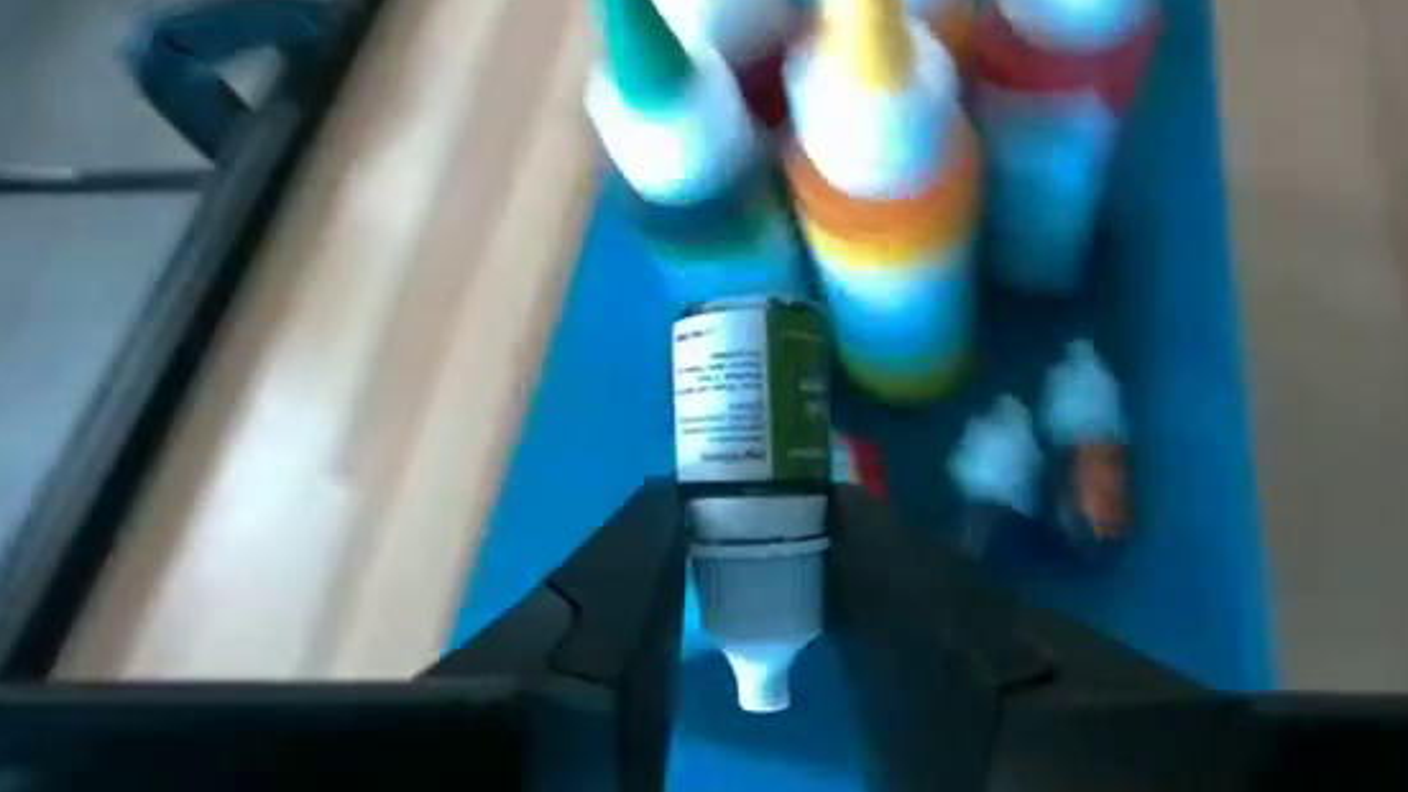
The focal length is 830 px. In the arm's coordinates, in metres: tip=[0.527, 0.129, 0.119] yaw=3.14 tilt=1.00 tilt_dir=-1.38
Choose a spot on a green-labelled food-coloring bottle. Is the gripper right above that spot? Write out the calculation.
Green-labelled food-coloring bottle: pixel (752, 399)
Spot straight below the gripper: (767, 524)
Gap right in the picture ≈ 0.003 m
Gap up in the picture ≈ 0.007 m
Picture right, in the arm's axes = (cos(yaw), sin(yaw)) = (cos(3.14), sin(3.14)) = (-1.000, 0.002)
Picture up, in the arm's axes = (-sin(yaw), cos(yaw)) = (-0.002, -1.000)
Move = gap right × picture right + gap up × picture up = 0.003 × (-1.000, 0.002) + 0.007 × (-0.002, -1.000) = (-0.003, -0.007) m
Goal = tip + move = (0.527, 0.129) + (-0.003, -0.007) = (0.524, 0.122) m
Length of the move = √((-0.003)² + (-0.007)²) = 0.008 m
Lined up (within 0.02 m)? 0.008 < 0.02, so yes
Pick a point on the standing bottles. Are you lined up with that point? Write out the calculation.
Standing bottles: pixel (893, 195)
Spot straight below the gripper: (767, 524)
Gap right in the picture ≈ 0.025 m
Gap up in the picture ≈ 0.066 m
Picture right, in the arm's axes = (cos(yaw), sin(yaw)) = (cos(3.14), sin(3.14)) = (-1.000, 0.002)
Picture up, in the arm's axes = (-sin(yaw), cos(yaw)) = (-0.002, -1.000)
Move = gap right × picture right + gap up × picture up = 0.025 × (-1.000, 0.002) + 0.066 × (-0.002, -1.000) = (-0.025, -0.066) m
Goal = tip + move = (0.527, 0.129) + (-0.025, -0.066) = (0.502, 0.063) m
Length of the move = √((-0.025)² + (-0.066)²) = 0.071 m
Lined up (within 0.02 m)? 0.071 ≥ 0.02, so no
